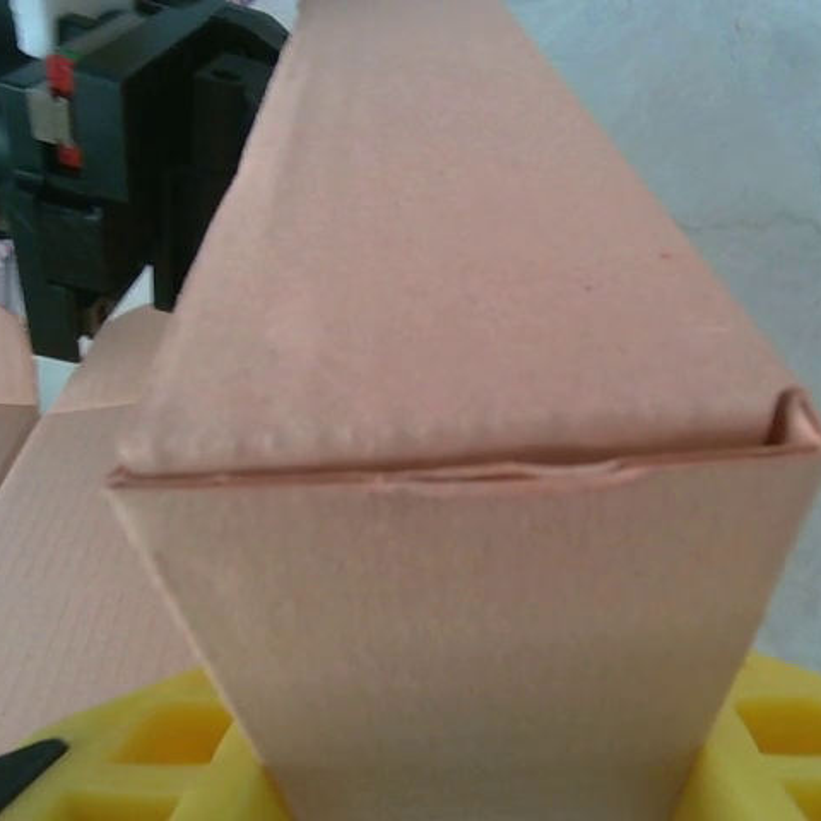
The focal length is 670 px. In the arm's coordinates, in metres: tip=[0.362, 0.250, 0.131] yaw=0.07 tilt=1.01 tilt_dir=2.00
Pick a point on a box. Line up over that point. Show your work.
Box: pixel (450, 513)
Spot straight below the gripper: (698, 703)
Error right in the picture ≈ 0.025 m (measured parallel to the ground, though from here the point appears left of the landing spot)
Error up in the picture ≈ 0.004 m
Picture right, in the arm's axes = (cos(yaw), sin(yaw)) = (cos(0.07), sin(0.07)) = (0.998, 0.070)
Picture up, in the arm's axes = (-sin(yaw), cos(yaw)) = (-0.070, 0.998)
Move = error right × picture right + error up × picture up = 0.025 × (0.998, 0.070) + 0.004 × (-0.070, 0.998) = (0.025, 0.006) m
New position = tip + move = (0.362, 0.250) + (0.025, 0.006) = (0.387, 0.256) m
Distance to move = √(0.025² + 0.006²) = 0.026 m
Lined up before moving (within 0.02 m)? 0.026 ≥ 0.02, so no
